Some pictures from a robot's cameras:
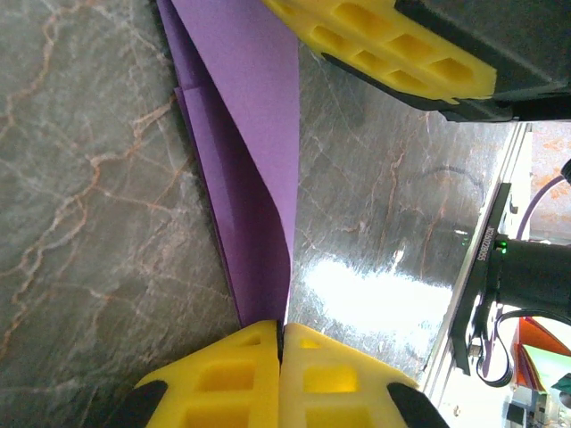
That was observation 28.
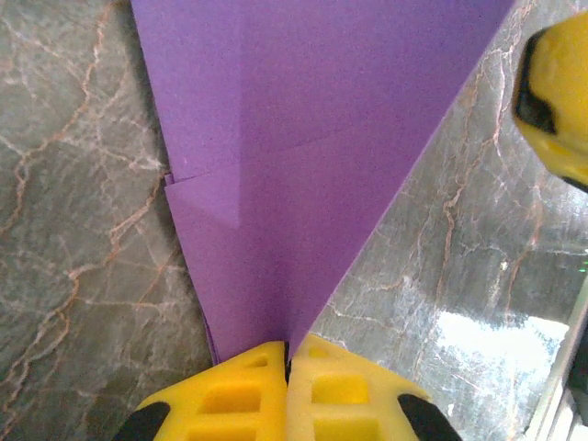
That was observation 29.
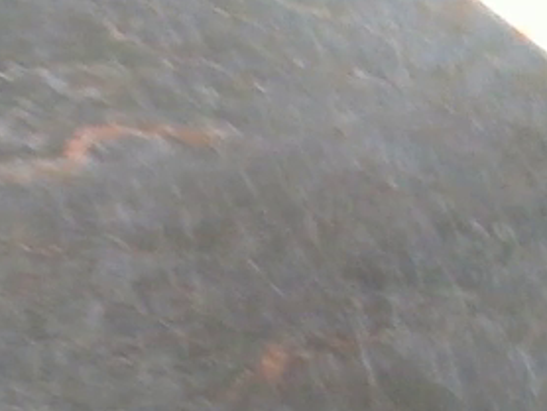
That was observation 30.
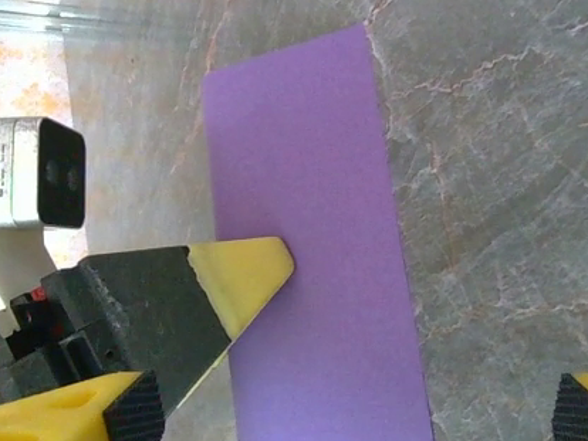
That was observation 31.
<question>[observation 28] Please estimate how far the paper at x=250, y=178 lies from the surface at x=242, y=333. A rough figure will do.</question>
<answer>It comes to 4 cm.</answer>
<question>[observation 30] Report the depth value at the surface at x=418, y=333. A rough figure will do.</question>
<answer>Depth: 39 cm.</answer>
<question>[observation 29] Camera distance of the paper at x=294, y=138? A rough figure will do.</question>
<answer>8 cm from the camera.</answer>
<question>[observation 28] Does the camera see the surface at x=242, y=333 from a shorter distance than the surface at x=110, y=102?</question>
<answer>nope</answer>
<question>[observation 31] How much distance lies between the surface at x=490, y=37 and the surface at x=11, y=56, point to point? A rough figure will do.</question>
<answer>I'd say 77 cm.</answer>
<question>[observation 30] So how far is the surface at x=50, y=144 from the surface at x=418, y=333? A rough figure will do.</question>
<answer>Roughly 21 cm.</answer>
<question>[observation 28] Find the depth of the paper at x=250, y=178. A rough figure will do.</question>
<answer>About 8 cm from the camera.</answer>
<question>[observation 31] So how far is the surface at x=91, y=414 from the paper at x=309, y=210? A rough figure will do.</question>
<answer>Roughly 16 cm in a straight line.</answer>
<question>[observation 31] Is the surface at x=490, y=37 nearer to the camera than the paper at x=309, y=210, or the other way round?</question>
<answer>The surface at x=490, y=37 is nearer the lens.</answer>
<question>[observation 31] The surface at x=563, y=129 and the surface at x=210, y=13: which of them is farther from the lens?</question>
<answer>The surface at x=210, y=13, it's more distant.</answer>
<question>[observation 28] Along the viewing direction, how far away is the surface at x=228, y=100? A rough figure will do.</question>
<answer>7 cm, roughly.</answer>
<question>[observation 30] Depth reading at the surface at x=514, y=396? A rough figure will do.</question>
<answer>43 cm, roughly.</answer>
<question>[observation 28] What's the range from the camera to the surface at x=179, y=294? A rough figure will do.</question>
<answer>Estimated at 8 cm.</answer>
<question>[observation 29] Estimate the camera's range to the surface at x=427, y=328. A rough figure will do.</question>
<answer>13 cm or so.</answer>
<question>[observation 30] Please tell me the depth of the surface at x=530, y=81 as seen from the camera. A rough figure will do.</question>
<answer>66 cm.</answer>
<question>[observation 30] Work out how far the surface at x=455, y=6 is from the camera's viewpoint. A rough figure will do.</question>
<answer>About 61 cm.</answer>
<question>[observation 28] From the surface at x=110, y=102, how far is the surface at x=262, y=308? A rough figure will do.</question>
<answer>approx 6 cm</answer>
